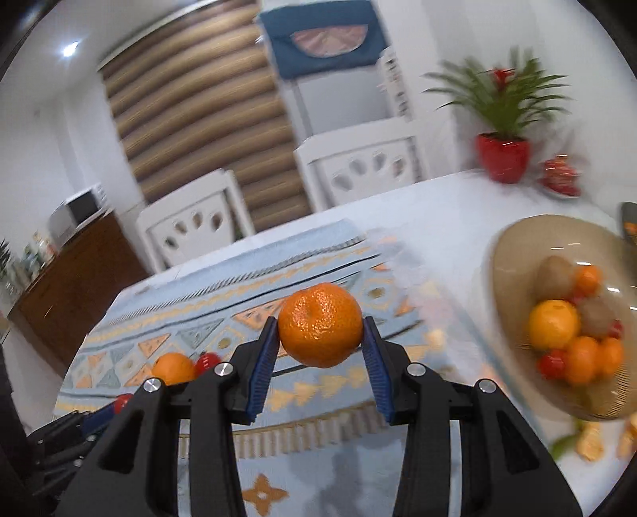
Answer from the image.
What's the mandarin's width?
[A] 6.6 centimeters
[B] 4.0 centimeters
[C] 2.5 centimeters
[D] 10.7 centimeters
B
